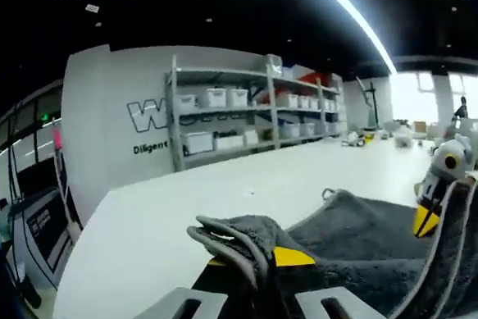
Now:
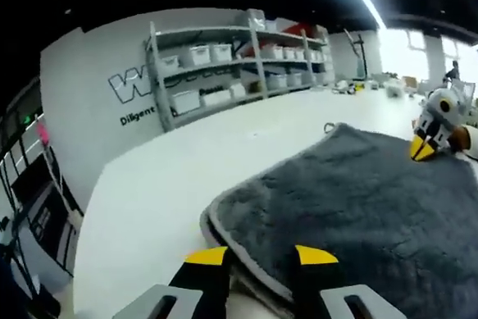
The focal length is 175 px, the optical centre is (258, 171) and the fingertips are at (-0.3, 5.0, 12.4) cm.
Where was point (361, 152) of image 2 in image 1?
[357, 231]
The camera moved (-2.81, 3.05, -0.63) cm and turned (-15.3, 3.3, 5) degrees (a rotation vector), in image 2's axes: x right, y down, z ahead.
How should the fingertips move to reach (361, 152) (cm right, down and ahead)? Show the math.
Match in image 1: (357, 231)
Lens distortion: large, but it mostly cancels out here
With the camera's turn undone = (357, 231) rotated by (15.3, -3.3, -5) degrees = (342, 174)
Shift in y = 174 - 152 = 22 px
Pixels from centre = 174 - 171 = 3 px
Depth = (focal length * move down - pixels from centre * move ahead) / shift = (175 * 3.05 - 3 * (-0.63)) / 22 = (533.75 - (-1.89)) / 22 = 535.64 / 22 = 24.3 cm
Right of the camera: about 16.6 cm
Down from the camera: about -3.0 cm
From the fingertips = (right, down, depth) - fingertips = (16.6, -3.0, 24.3) - (-0.3, 5.0, 12.4) = (16.9, -8.0, 11.9) cm
Between the fingers? no
